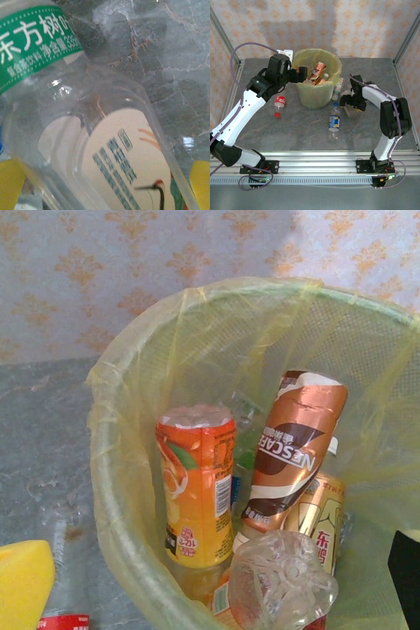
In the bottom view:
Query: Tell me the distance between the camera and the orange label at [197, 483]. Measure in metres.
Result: 0.261 m
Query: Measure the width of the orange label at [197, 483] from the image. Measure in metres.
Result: 0.051 m
